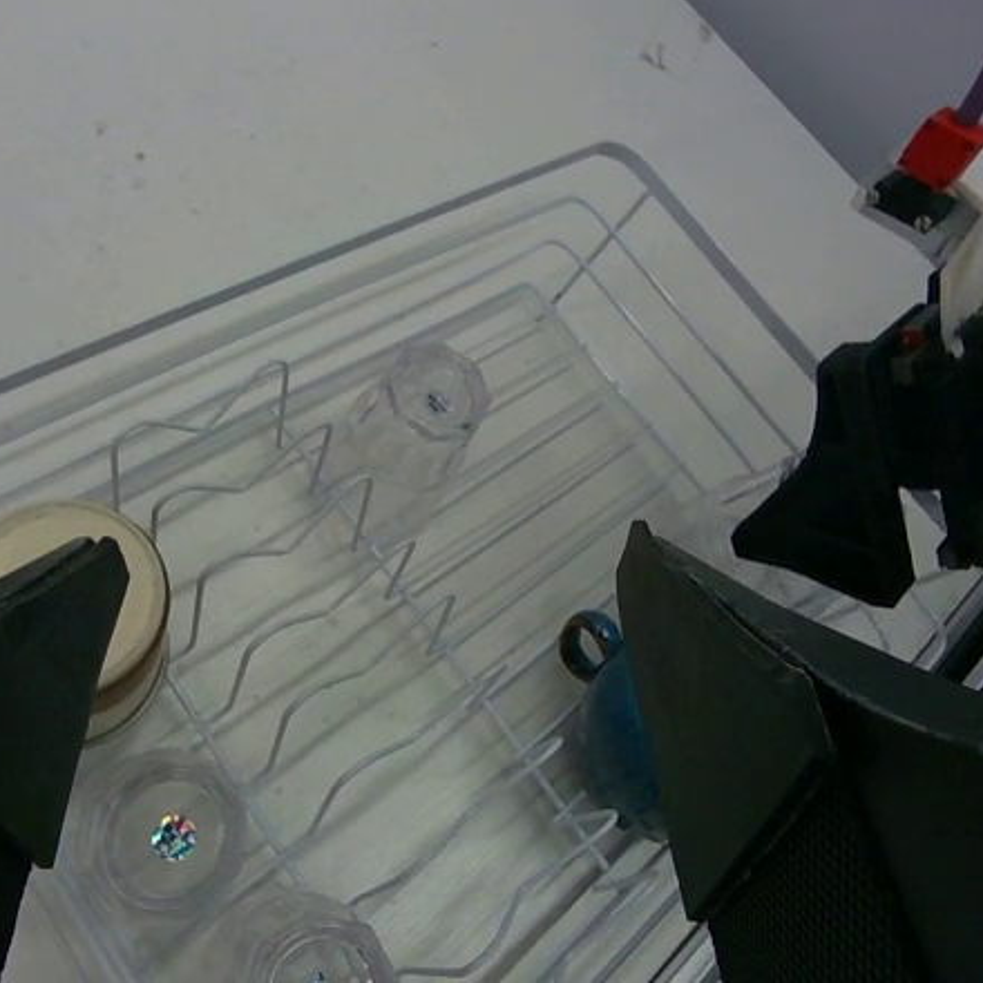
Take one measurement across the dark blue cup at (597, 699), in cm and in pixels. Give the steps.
True size: about 9.4 cm
Endpoints: (576, 616), (630, 828)
Apparent size = sqrt((630 - 576)^2 + (828 - 616)^2) = 219 px
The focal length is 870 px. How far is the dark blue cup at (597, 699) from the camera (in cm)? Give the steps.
Depth = focal length * true size / apparent size = 870 * 9.4 / 219 = 37.3 cm
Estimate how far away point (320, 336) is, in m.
0.480
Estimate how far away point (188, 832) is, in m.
0.268
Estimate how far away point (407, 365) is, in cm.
37.8
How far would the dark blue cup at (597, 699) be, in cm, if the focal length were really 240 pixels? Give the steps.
Depth = focal length * true size / apparent size = 240 * 9.4 / 219 = 10.3 cm
